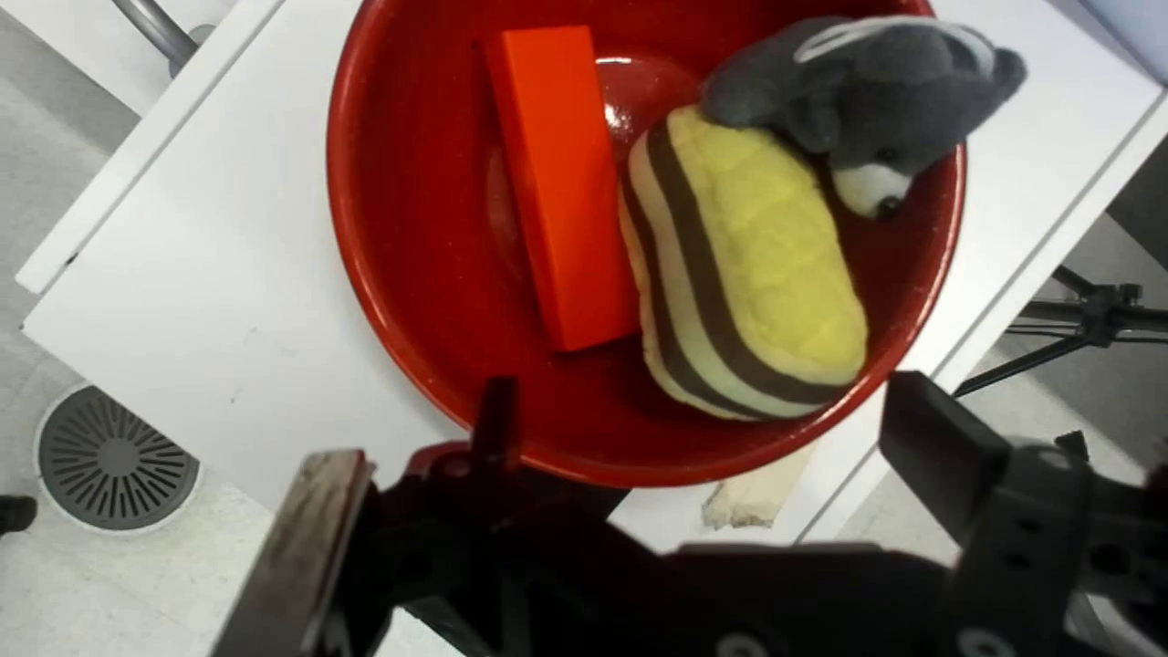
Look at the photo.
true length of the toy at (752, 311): 0.076 m
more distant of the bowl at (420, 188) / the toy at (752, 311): the bowl
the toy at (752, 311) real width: 0.054 m
